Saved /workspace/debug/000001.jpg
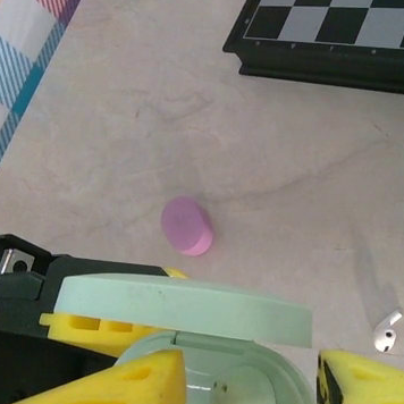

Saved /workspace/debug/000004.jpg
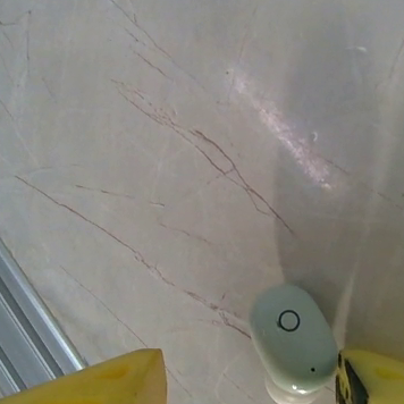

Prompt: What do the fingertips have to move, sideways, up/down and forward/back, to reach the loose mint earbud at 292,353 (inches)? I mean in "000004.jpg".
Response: 0.3 inches right, 0.3 inches up and 0.1 inches back.

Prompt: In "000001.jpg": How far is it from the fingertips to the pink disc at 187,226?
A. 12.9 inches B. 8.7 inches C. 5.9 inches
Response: A.

